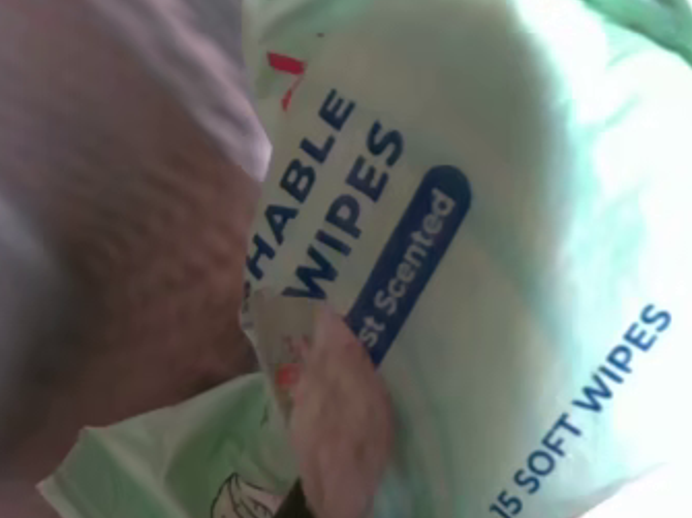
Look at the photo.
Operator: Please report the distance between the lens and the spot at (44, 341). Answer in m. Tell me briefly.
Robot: 0.423 metres.
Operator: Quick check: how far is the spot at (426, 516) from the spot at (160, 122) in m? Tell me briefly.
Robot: About 0.458 metres apart.
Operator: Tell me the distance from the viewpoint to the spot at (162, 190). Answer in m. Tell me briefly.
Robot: Approximately 0.502 metres.
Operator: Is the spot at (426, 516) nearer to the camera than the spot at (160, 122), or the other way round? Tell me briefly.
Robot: The nearer one is the spot at (426, 516).
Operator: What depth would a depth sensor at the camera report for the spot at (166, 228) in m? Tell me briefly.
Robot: Roughly 0.504 metres.
